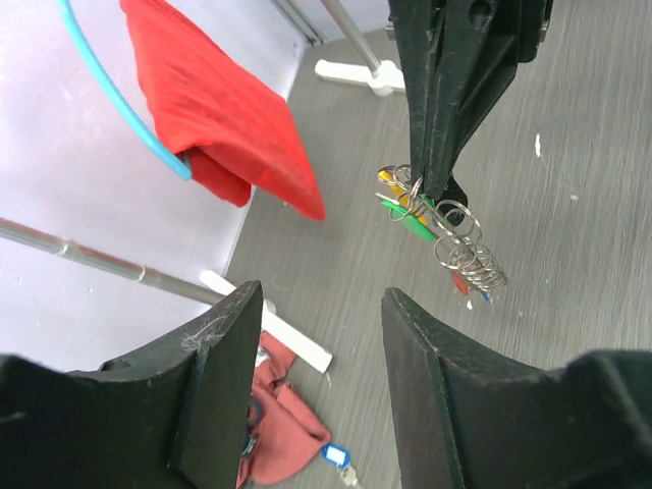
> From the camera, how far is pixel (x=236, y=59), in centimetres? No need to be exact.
82 cm
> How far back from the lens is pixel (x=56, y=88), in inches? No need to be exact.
23 in
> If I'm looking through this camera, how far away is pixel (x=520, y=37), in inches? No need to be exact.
7 in
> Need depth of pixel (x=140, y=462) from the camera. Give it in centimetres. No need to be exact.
6 cm
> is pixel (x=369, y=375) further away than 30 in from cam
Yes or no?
no
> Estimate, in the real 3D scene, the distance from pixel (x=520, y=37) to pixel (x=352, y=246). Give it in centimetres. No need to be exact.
49 cm
